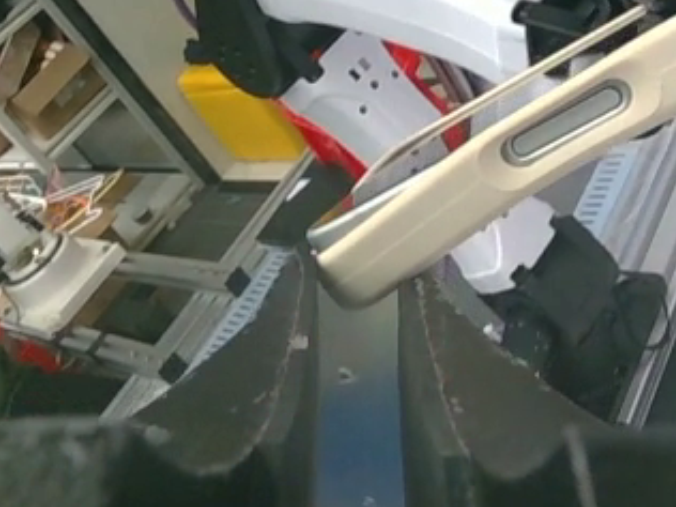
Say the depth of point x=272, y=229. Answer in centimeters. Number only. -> 100
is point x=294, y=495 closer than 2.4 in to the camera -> no
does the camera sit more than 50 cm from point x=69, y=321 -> yes
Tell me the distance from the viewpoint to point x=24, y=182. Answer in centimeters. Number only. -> 274
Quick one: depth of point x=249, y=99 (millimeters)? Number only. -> 2573
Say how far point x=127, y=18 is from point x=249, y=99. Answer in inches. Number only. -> 20
